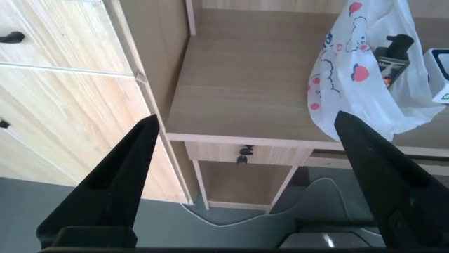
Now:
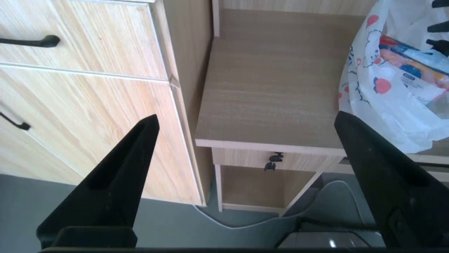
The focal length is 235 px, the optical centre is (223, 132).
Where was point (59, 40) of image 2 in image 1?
[23, 36]
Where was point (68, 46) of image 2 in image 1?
[33, 42]
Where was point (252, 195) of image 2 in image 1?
[238, 193]
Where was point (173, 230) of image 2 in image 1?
[160, 229]
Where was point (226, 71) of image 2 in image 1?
[201, 68]
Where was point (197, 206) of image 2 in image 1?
[184, 205]
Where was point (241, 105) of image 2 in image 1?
[212, 100]
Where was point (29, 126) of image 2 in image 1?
[8, 124]
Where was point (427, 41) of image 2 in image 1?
[387, 37]
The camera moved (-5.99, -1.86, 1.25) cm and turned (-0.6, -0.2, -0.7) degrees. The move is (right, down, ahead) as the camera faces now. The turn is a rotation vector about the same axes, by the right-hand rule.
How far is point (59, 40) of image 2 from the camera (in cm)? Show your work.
Match in image 1: (23, 36)
Lens distortion: small
Without the rotation = (23, 36) rotated by (0.6, 0.2, 0.7) degrees = (25, 31)
Shift in x = 25 - 59 = -34 px
Pixels from centre = 25 - 223 = -198 px
Depth = (focal length * move right - pixels from centre * move ahead) / shift = (235 * (-5.99) - (-198) * 1.25) / (-34) = (-1407.65 - (-247.5)) / (-34) = -1160.15 / (-34) = 34.1 cm
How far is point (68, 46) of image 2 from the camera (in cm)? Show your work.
Match in image 1: (33, 42)
Lens distortion: small
Without the rotation = (33, 42) rotated by (0.6, 0.2, 0.7) degrees = (35, 37)
Shift in x = 35 - 68 = -33 px
Pixels from centre = 35 - 223 = -188 px
Depth = (focal length * move right - pixels from centre * move ahead) / shift = (235 * (-5.99) - (-188) * 1.25) / (-33) = (-1407.65 - (-235)) / (-33) = -1172.65 / (-33) = 35.5 cm
